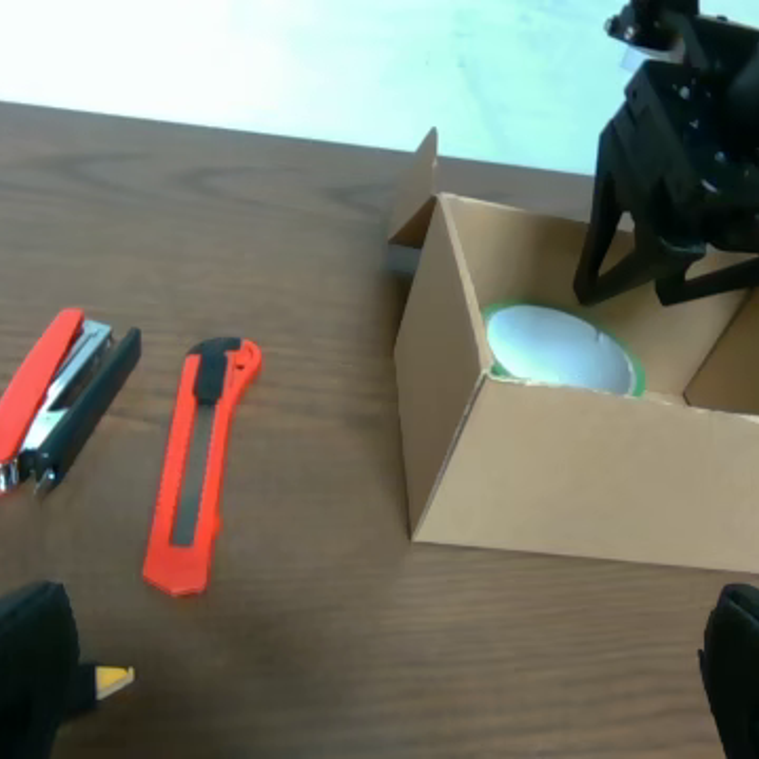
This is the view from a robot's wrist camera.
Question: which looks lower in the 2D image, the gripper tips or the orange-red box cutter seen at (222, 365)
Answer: the gripper tips

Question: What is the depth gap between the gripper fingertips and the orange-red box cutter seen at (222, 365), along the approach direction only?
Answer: approximately 23.6cm

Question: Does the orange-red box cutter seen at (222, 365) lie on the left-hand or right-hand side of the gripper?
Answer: left

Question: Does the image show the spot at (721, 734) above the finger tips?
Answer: no

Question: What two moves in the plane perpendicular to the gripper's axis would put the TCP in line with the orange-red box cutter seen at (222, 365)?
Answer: left 8.1cm, down 7.0cm

